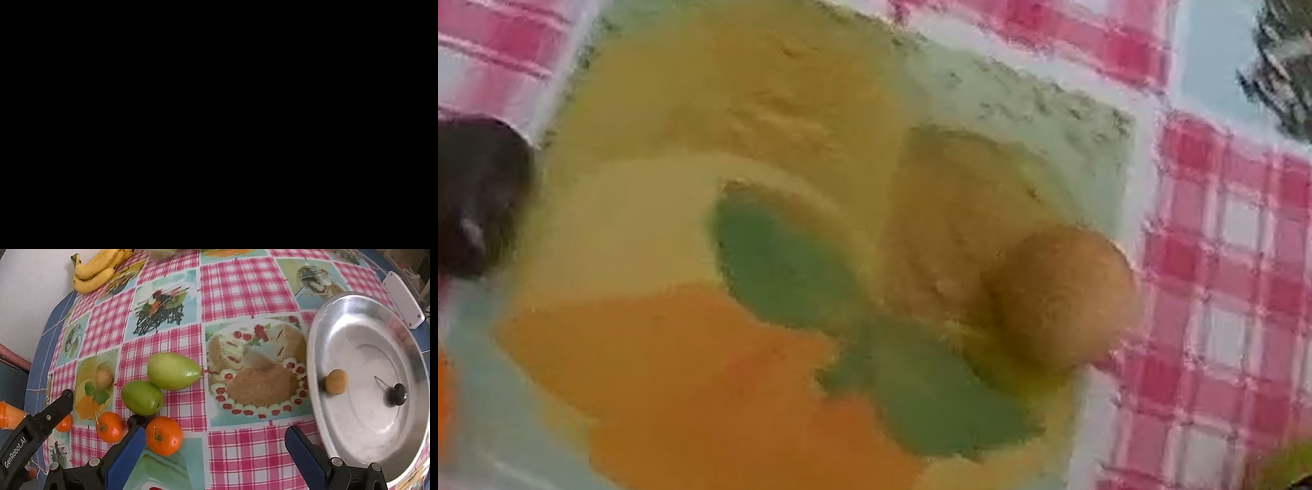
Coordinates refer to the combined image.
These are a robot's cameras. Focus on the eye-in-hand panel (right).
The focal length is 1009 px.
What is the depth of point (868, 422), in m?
0.17
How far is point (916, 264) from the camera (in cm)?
18.8
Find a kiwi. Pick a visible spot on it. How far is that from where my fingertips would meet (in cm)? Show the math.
Where the fingertips would meet: at (840, 438), depth: about 13.1 cm
Kiwi: at (1061, 299), depth: about 17.0 cm
Forward = object depth - fingertip depth = 17.0 - 13.1 = 3.9 cm
Right of the fingertips: about 3.8 cm
Down from the fingertips: about -1.4 cm
Total distance = sqrt(forward^2 + right^2 + down^2) = sqrt(3.9^2 + 3.8^2 + (-1.4)^2) = 5.6 cm
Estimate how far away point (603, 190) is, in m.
0.18
